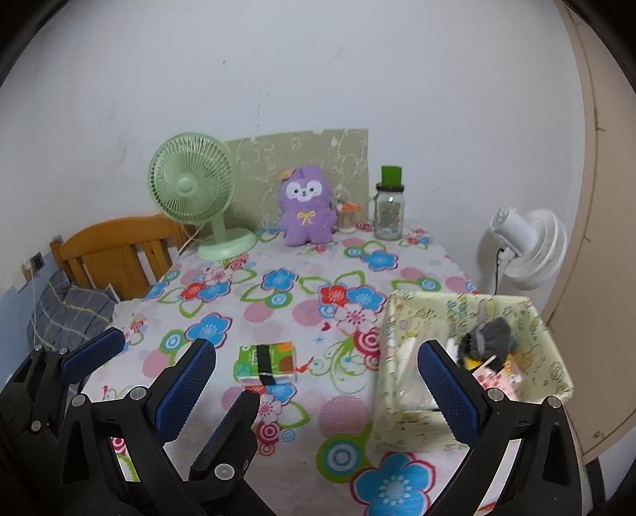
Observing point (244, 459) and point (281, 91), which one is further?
point (281, 91)

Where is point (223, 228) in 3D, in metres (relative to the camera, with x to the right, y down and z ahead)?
(-0.251, -0.118, 0.622)

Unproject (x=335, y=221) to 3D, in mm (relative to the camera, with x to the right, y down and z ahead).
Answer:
(50, -132, 626)

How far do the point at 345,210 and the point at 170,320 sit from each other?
0.485 m

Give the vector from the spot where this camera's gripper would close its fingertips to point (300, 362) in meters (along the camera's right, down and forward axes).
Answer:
(-0.022, 0.086, 0.185)

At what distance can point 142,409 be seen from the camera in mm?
57

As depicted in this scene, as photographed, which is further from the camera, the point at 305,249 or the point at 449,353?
the point at 305,249

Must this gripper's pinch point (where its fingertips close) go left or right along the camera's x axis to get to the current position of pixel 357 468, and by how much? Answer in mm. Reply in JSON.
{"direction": "right", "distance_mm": 41}

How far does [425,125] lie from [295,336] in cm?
66.8

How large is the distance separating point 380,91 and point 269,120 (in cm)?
32.2

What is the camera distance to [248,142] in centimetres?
61.0

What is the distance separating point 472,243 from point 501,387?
2.354 feet

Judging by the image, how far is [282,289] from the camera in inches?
18.28

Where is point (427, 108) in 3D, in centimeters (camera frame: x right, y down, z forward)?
(32.5, -47.7, 54.2)

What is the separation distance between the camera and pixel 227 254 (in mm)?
596

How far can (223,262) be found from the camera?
0.577 metres

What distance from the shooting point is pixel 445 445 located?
6.49 inches

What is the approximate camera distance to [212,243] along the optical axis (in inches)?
24.62

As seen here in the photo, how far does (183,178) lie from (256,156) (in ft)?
0.871

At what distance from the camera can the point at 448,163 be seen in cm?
62.6

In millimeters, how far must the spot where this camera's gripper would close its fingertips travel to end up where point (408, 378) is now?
143

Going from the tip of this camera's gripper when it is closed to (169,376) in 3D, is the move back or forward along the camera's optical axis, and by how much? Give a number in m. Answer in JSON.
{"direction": "back", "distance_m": 0.053}

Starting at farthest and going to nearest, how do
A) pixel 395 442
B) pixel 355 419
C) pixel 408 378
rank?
1. pixel 355 419
2. pixel 408 378
3. pixel 395 442

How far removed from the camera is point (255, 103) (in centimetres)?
54.9

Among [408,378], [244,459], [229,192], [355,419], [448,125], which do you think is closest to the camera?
[244,459]

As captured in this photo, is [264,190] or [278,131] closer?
[278,131]

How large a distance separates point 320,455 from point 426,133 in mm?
778
